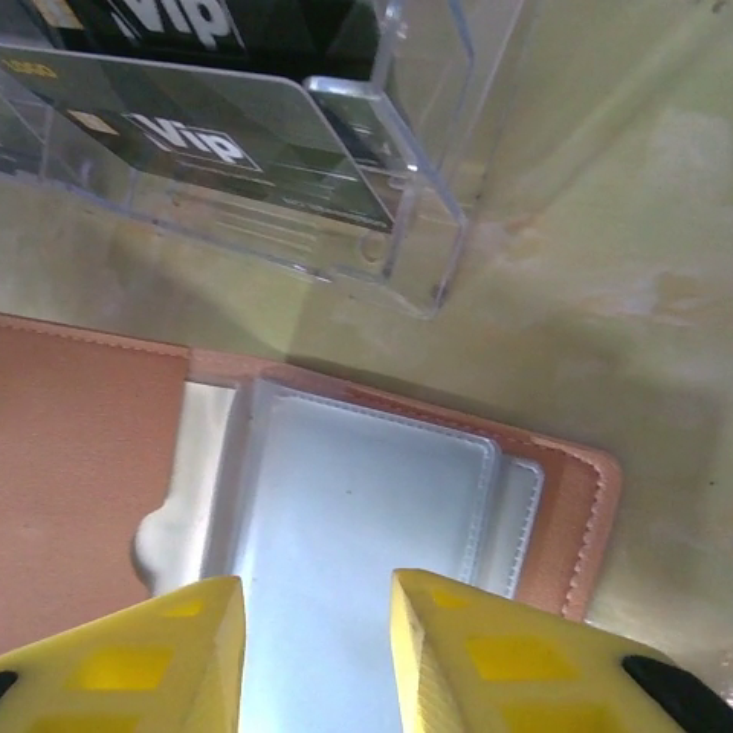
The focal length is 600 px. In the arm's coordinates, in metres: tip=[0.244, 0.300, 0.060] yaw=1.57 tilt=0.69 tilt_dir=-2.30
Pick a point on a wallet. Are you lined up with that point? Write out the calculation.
Wallet: pixel (64, 413)
Where the gripper would land, going straight down: (421, 532)
Gap right in the picture ≈ -0.085 m
Gap up in the picture ≈ 0.027 m
Picture right, in the arm's axes = (cos(yaw), sin(yaw)) = (cos(1.57), sin(1.57)) = (0.001, 1.000)
Picture up, in the arm's axes = (-sin(yaw), cos(yaw)) = (-1.000, 0.001)
Move = gap right × picture right + gap up × picture up = -0.085 × (0.001, 1.000) + 0.027 × (-1.000, 0.001) = (-0.027, -0.085) m
Target = tip + move = (0.244, 0.300) + (-0.027, -0.085) = (0.217, 0.215) m
Distance to move = √((-0.027)² + (-0.085)²) = 0.089 m
Lined up (within 0.02 m)? 0.089 ≥ 0.02, so no
